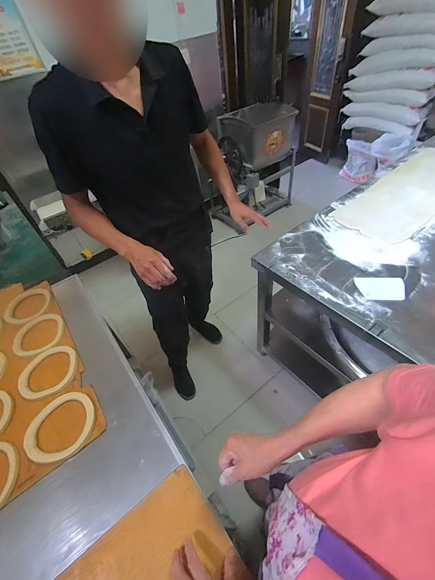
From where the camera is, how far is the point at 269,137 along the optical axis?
2.204m

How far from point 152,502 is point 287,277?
0.770 meters

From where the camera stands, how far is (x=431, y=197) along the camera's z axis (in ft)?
3.990

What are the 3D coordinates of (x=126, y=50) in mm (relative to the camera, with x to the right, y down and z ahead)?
(-211, -555, 603)

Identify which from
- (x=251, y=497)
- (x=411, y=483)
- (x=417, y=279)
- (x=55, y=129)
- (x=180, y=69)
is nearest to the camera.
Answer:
(x=411, y=483)

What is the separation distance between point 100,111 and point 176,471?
0.877 metres

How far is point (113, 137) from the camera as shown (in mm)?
694

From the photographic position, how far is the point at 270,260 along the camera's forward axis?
3.433 feet

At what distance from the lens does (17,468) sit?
615 mm

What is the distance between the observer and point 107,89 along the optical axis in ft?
2.057

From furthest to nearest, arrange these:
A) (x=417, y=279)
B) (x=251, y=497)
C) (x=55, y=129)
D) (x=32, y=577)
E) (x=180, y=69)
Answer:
(x=251, y=497) → (x=417, y=279) → (x=180, y=69) → (x=55, y=129) → (x=32, y=577)

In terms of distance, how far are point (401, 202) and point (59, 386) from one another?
60.56 inches

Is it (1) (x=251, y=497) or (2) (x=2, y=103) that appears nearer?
(1) (x=251, y=497)

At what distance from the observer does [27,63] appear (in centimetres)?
166.7

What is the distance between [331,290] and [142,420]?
722 millimetres

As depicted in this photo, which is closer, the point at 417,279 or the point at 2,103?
the point at 417,279

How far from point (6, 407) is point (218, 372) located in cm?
109.7

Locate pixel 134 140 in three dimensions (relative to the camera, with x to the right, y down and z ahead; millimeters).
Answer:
(-224, -406, 705)

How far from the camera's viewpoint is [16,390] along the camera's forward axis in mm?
751

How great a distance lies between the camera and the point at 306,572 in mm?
230

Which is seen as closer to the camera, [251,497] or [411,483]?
[411,483]

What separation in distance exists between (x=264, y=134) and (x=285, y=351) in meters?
1.801

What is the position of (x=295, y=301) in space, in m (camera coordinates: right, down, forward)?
(0.386, 0.059, 1.284)
